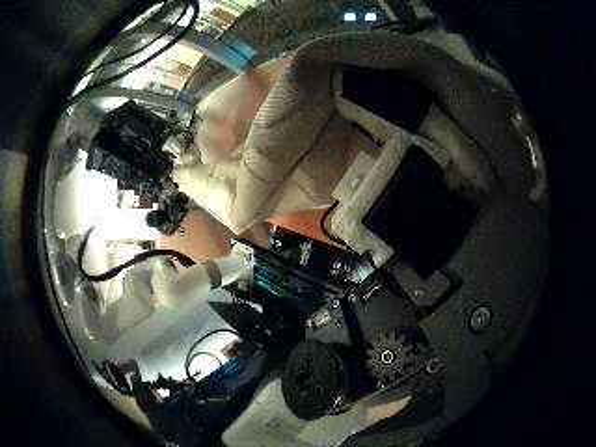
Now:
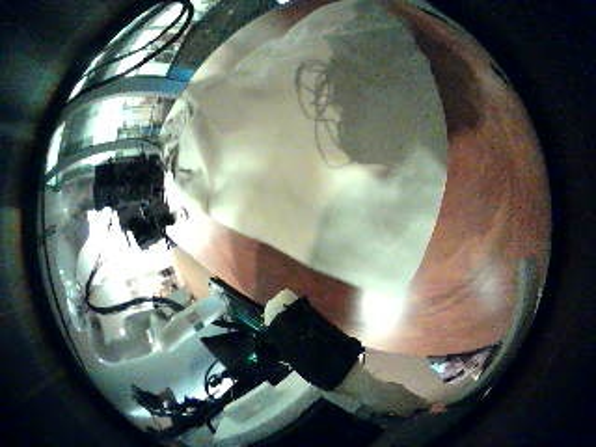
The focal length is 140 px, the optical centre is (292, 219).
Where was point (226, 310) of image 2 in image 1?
[247, 273]
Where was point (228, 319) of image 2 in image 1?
[242, 286]
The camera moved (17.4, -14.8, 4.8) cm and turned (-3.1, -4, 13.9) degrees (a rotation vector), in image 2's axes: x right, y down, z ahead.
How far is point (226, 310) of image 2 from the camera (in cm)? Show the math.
Same point in image 1: (247, 273)
Lens distortion: too large to triangulate
Estimated depth ≈ 45.6 cm
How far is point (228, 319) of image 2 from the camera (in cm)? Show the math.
Same point in image 1: (242, 286)
Lens distortion: too large to triangulate
Estimated depth ≈ 48.5 cm
